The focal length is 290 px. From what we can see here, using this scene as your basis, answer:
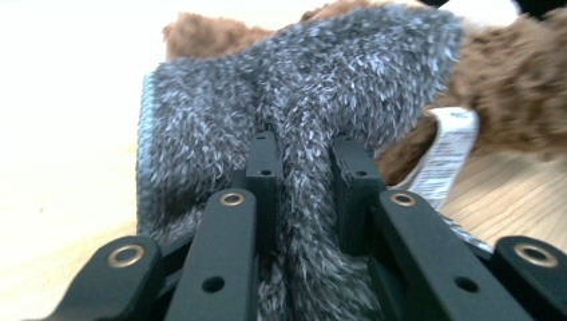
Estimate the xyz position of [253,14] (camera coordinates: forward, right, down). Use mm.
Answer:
(402, -42, -204)

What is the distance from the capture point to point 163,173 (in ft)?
0.319

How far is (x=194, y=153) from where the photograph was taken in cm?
10.1

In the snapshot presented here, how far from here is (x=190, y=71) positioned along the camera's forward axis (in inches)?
4.94

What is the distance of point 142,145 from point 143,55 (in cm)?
23.7

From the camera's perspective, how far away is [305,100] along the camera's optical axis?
0.343 feet

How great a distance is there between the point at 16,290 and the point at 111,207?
0.056m

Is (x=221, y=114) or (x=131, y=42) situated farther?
(x=131, y=42)

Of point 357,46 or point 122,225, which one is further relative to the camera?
point 122,225

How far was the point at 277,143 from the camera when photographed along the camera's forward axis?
0.101 meters

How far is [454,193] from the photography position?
23.2 centimetres

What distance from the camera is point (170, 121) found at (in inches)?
4.12

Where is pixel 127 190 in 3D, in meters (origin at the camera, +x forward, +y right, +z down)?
(0.187, -0.101, 0.019)

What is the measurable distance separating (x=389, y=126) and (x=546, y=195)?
0.779ft

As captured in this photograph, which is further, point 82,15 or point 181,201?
point 82,15

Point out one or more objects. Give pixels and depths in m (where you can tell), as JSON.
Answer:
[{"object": "grey garment", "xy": [301, 121], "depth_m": 0.102}, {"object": "white tag", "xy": [447, 154]}]

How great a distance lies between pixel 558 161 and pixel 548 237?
0.367 ft

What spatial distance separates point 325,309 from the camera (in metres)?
0.078
